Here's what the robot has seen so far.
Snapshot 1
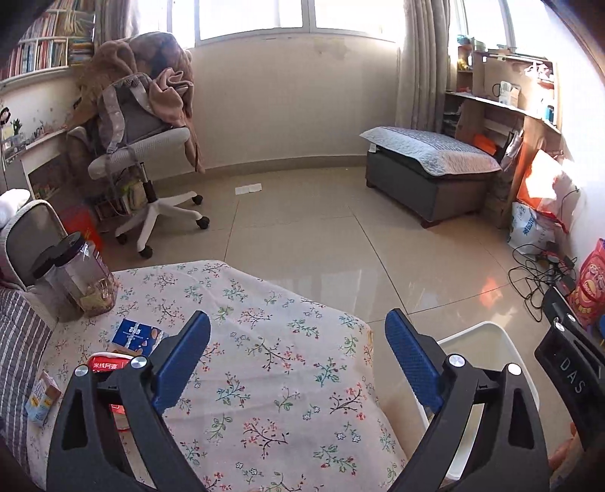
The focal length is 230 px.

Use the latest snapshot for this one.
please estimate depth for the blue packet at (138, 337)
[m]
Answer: Approximately 0.293m.
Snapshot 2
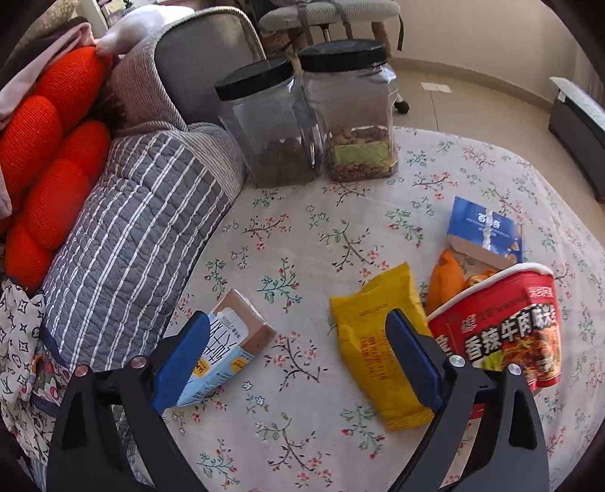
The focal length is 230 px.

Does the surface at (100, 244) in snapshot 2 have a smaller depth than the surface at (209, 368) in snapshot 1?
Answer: Yes.
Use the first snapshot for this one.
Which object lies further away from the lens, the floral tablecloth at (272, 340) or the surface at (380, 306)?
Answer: The surface at (380, 306).
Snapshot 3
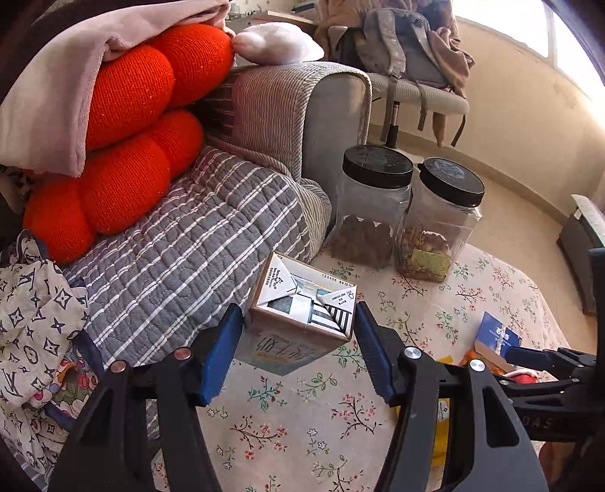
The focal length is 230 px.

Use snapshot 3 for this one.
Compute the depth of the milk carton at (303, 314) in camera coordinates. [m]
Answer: Approximately 0.098m.
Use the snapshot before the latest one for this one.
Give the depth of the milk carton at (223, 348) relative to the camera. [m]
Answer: Approximately 0.174m.
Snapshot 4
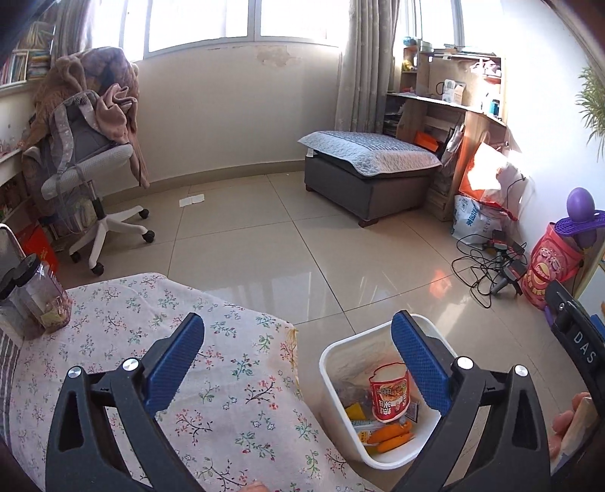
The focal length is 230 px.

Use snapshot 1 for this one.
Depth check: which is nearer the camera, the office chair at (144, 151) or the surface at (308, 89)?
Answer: The office chair at (144, 151).
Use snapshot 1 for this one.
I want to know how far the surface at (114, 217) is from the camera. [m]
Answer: Approximately 1.296m.
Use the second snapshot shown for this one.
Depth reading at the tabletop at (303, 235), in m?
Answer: Approximately 0.251m.
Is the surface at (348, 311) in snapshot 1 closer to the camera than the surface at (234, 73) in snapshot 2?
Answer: No.
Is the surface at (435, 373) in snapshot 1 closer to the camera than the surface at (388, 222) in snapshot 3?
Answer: Yes.
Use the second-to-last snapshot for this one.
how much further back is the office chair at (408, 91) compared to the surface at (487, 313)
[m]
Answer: Approximately 0.292m.
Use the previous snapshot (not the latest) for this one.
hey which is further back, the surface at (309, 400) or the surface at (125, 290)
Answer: The surface at (309, 400).
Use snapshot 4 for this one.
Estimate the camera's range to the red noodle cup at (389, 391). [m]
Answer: Approximately 0.344m.
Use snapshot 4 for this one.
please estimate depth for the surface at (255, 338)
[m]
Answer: Approximately 0.340m.
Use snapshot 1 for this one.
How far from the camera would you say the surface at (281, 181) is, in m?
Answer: Approximately 1.467m.
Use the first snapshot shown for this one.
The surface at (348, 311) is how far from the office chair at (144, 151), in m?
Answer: Approximately 0.920m.
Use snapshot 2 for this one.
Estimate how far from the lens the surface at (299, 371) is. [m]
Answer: Approximately 0.179m.
